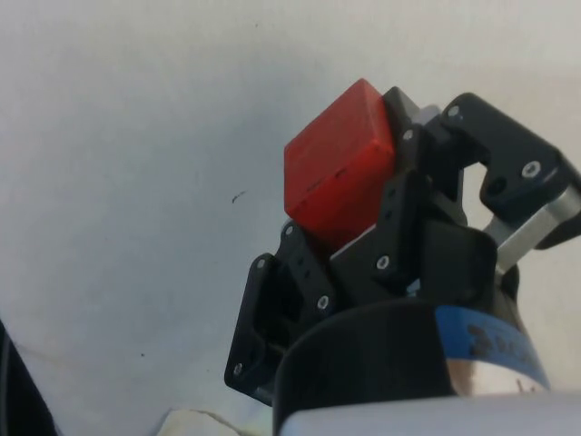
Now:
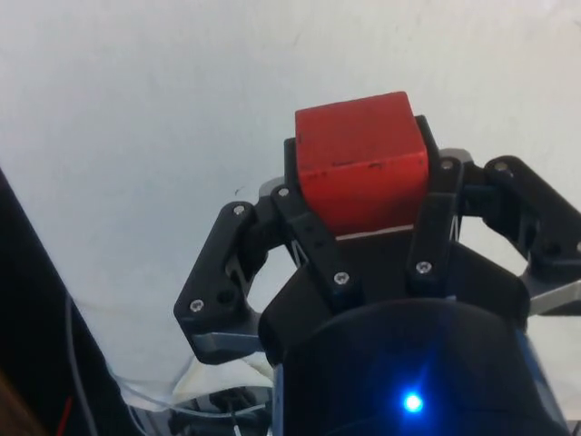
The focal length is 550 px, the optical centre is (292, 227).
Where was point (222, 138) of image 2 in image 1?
[220, 119]
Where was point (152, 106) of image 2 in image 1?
[124, 67]
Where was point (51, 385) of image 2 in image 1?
out of view
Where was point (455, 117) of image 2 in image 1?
[545, 104]
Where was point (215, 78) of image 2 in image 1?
[215, 28]
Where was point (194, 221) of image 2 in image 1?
[175, 237]
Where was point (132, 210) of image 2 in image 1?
[91, 218]
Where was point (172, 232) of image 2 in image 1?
[144, 252]
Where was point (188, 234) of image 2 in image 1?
[165, 255]
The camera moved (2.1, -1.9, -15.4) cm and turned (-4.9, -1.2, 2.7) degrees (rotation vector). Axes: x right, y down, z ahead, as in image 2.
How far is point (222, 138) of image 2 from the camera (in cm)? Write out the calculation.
Match in image 1: (220, 119)
Lens distortion: small
With the camera's turn undone = (220, 119) rotated by (4.9, 1.2, -2.7) degrees = (224, 73)
Shift in y = 73 - 138 = -65 px
Pixels from centre = 73 - 227 = -154 px
Depth = (focal length × move down - pixels from centre × move ahead) / shift = (550 × (-1.9) - (-154) × (-15.4)) / (-65) = (-1045 - 2371.6) / (-65) = -3416.6 / (-65) = 52.6 cm
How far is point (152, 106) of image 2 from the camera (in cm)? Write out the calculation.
Match in image 1: (124, 67)
Lens distortion: small
With the camera's turn undone = (124, 67) rotated by (4.9, 1.2, -2.7) degrees = (123, 24)
Shift in y = 24 - 106 = -82 px
Pixels from centre = 24 - 227 = -203 px
Depth = (focal length × move down - pixels from centre × move ahead) / shift = (550 × (-1.9) - (-203) × (-15.4)) / (-82) = (-1045 - 3126.2) / (-82) = -4171.2 / (-82) = 50.9 cm
